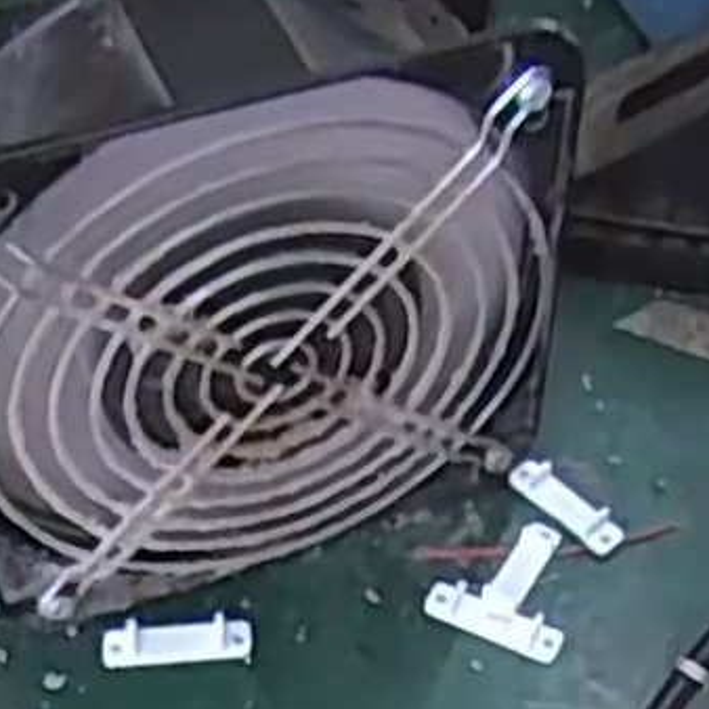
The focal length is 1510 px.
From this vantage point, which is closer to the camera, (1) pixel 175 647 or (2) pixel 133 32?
(2) pixel 133 32

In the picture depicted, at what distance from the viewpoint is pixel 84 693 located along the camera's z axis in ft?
1.248

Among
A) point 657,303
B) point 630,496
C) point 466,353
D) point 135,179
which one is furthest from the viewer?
point 657,303

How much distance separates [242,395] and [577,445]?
0.408ft

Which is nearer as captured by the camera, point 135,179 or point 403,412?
point 135,179

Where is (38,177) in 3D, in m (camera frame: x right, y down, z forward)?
(-0.059, -0.033, 0.293)

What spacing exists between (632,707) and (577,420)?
95 mm

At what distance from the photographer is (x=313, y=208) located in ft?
1.046

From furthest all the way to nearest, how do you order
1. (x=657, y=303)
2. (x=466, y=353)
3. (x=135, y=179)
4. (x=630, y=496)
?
1. (x=657, y=303)
2. (x=630, y=496)
3. (x=466, y=353)
4. (x=135, y=179)

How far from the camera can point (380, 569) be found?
40.5 cm

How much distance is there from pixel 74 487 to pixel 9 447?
2.3 centimetres

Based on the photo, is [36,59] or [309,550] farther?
[309,550]

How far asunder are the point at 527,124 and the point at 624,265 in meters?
0.149

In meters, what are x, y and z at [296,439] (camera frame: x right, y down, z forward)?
(-0.014, 0.021, 0.371)

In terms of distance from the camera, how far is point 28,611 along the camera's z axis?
15.21 inches

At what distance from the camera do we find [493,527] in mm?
414

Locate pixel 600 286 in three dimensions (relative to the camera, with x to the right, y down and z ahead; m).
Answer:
(0.077, -0.021, 0.474)

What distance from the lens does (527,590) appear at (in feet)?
1.292

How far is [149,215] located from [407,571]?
0.469ft

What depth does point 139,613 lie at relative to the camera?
1.283 feet

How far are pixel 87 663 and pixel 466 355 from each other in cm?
12.4

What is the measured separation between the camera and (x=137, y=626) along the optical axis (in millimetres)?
388

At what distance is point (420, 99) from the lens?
0.315m
